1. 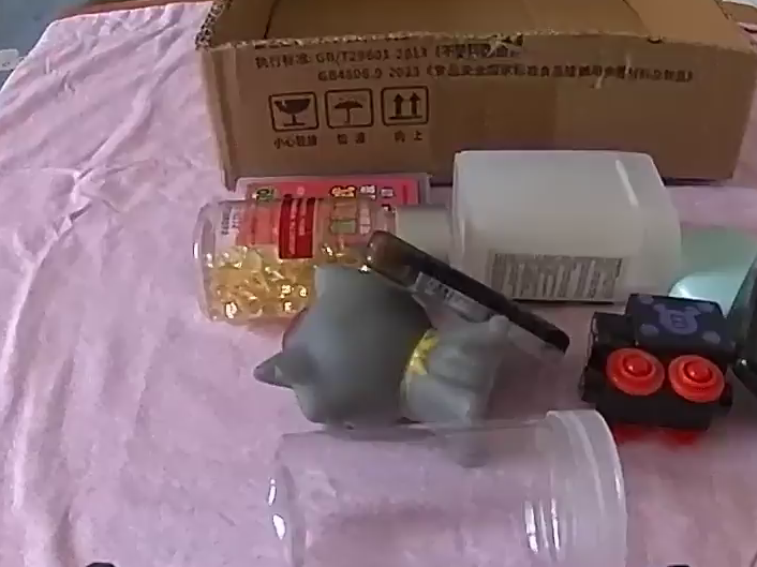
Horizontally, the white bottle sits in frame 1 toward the right.
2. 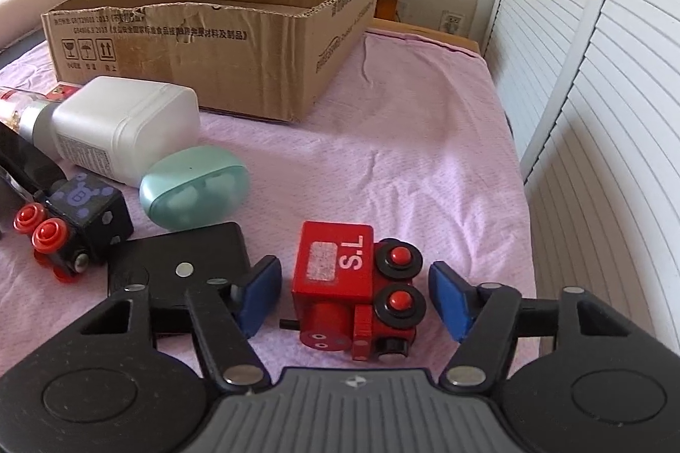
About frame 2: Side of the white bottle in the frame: left.
